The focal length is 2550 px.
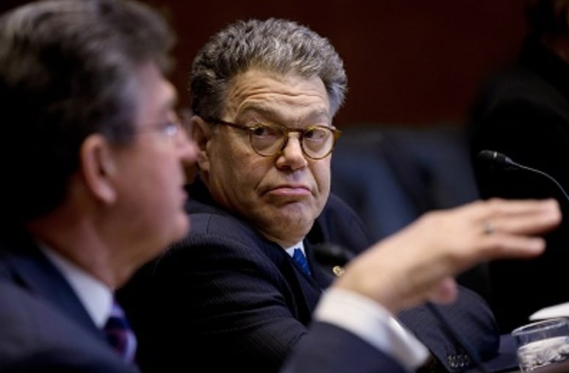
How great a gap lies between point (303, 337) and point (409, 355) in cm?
116

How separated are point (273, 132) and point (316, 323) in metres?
1.88

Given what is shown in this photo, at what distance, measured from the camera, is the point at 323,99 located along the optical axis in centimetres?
529

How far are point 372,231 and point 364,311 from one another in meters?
4.37

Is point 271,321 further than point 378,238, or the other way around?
point 378,238

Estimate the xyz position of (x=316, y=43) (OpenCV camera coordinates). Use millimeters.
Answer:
(66, -297, 5297)

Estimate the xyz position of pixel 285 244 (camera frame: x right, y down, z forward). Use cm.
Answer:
(0, 12, 530)

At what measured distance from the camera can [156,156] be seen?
3428 mm

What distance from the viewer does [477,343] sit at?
511 cm

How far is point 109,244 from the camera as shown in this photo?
11.2 feet

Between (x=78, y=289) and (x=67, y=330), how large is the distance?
31 cm

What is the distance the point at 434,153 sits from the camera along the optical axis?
8180 millimetres

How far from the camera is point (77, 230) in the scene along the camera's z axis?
334cm

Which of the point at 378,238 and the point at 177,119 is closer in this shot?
the point at 177,119

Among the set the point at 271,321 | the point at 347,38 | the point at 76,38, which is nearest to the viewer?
the point at 76,38

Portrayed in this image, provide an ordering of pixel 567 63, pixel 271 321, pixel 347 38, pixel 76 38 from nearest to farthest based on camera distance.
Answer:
pixel 76 38 < pixel 271 321 < pixel 567 63 < pixel 347 38

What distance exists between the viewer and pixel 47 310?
3.12m

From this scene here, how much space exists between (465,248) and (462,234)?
32mm

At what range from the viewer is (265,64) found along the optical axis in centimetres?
520

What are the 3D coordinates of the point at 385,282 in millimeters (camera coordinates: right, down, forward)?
(131, 124, 3293)

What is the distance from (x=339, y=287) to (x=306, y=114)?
6.14ft

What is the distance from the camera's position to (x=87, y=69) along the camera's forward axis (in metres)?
3.28
